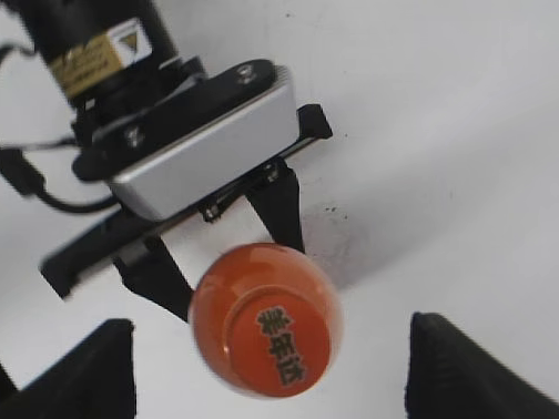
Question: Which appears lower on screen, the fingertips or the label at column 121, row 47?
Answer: The fingertips are lower in the 2D image.

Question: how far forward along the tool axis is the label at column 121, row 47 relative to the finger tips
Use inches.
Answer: 6.2 in along the approach axis.

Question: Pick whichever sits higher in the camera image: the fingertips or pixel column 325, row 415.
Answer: The fingertips are higher in the camera image.

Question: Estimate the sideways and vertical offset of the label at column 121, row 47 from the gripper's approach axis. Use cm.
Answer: Move 6.5 cm left and 5.3 cm up.

